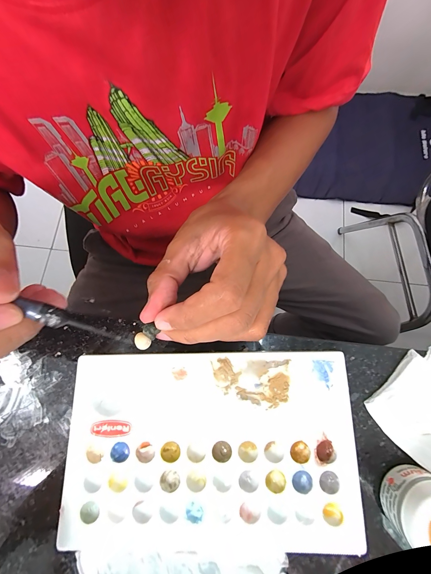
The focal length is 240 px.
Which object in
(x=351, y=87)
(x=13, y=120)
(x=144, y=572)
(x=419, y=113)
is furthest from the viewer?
(x=419, y=113)

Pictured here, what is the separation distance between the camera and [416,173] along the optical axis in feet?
3.344

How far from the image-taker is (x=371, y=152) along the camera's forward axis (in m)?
1.075

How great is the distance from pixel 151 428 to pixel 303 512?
88 mm

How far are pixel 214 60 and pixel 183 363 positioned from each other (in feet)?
0.690

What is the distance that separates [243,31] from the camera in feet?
0.516

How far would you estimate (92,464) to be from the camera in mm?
130

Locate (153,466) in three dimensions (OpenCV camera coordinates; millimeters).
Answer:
(-33, 96, 128)

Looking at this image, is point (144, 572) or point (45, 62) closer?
point (144, 572)

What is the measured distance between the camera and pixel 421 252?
553 millimetres

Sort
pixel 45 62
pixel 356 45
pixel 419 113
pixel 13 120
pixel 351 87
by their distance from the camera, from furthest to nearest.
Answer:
pixel 419 113
pixel 351 87
pixel 356 45
pixel 13 120
pixel 45 62

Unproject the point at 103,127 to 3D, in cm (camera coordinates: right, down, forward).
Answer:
(-9.5, -13.4, 20.1)

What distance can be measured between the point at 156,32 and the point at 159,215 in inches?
7.29

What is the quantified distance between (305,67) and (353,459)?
0.316 metres

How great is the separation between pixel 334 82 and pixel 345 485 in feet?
1.084

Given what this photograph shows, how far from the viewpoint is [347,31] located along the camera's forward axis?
7.94 inches

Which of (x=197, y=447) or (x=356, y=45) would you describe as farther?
(x=356, y=45)

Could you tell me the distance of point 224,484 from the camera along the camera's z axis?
12.4 cm

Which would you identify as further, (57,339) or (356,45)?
(356,45)

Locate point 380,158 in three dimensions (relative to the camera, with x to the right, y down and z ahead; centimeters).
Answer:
(74.0, -57.6, 105.6)

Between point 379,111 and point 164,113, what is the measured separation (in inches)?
56.72

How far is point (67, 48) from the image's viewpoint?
14.1 cm

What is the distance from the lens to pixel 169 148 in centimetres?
22.5
